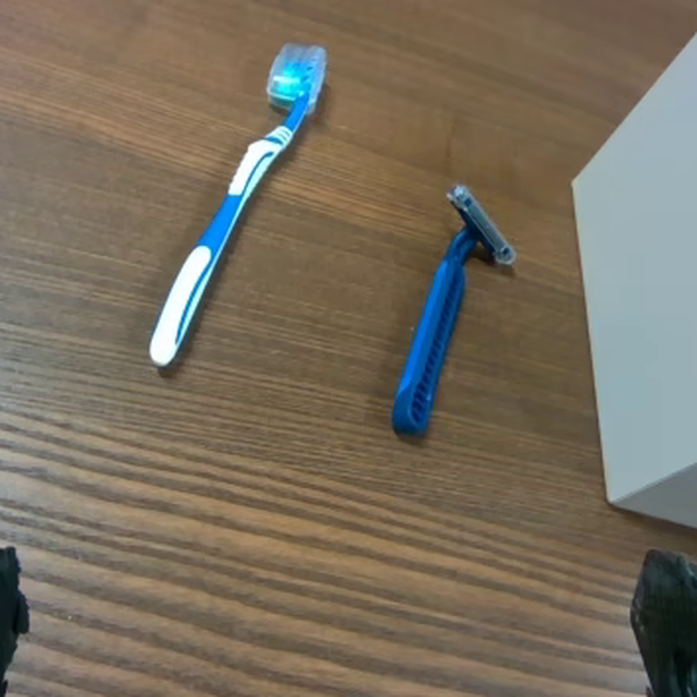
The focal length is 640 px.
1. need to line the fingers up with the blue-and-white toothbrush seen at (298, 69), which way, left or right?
left
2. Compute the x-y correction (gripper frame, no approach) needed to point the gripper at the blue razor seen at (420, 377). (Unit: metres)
right 0.033 m; down 0.037 m
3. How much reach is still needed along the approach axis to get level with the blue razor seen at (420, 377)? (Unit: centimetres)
13.4 cm
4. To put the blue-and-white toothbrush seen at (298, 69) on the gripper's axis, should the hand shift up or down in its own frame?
up
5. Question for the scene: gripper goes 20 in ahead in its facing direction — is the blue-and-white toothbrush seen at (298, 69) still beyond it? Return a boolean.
false
